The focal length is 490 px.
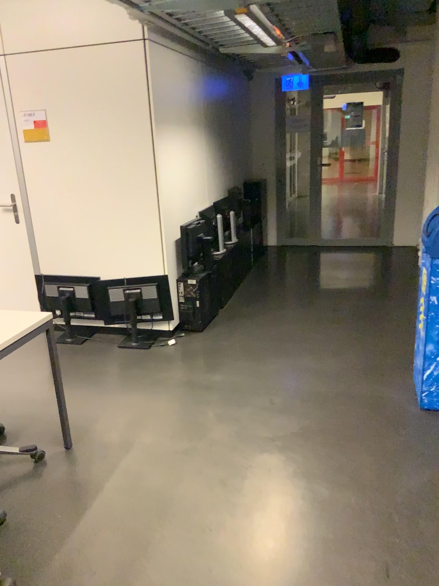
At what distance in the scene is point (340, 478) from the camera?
2156mm

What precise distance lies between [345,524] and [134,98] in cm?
279

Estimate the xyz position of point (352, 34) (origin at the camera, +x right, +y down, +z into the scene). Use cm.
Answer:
(105, -198, 382)

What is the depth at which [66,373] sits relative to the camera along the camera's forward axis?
326cm

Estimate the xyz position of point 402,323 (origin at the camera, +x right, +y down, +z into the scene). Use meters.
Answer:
(1.45, 0.28, 3.83)

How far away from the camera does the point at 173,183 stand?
3.66 m

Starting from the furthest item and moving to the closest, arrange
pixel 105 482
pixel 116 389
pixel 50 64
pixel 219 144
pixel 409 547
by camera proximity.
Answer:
pixel 219 144, pixel 50 64, pixel 116 389, pixel 105 482, pixel 409 547

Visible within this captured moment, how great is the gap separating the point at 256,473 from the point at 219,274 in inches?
98.3

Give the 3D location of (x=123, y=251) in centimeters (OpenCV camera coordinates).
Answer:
(-71, -26, 365)

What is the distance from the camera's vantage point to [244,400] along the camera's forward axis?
9.31 ft

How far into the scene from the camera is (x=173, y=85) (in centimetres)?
356

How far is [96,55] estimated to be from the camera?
128 inches

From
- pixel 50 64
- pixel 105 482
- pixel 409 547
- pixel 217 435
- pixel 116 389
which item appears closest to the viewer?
pixel 409 547

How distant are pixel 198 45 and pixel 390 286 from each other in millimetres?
2732

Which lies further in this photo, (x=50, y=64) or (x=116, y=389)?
(x=50, y=64)

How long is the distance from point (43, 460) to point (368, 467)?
1.55 metres

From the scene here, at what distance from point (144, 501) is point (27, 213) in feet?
8.32

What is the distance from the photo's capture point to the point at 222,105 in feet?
15.7

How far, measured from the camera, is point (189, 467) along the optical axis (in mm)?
2277

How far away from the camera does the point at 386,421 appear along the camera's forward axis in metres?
2.56

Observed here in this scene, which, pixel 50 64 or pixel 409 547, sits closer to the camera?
pixel 409 547

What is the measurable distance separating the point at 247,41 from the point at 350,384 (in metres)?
2.67

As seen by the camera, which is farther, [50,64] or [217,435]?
[50,64]
